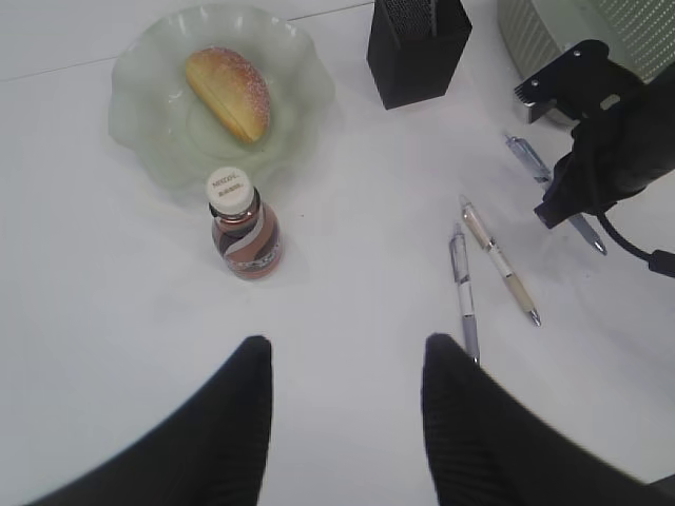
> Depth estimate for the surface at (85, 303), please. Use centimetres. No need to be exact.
About 50 cm from the camera.
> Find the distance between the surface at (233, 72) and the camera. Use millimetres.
509 mm.
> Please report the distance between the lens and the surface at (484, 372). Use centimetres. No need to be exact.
Approximately 10 cm.
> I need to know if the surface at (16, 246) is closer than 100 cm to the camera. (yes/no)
Yes
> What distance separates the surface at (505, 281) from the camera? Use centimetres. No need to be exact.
It's 52 cm away.
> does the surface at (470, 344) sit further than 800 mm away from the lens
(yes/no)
No
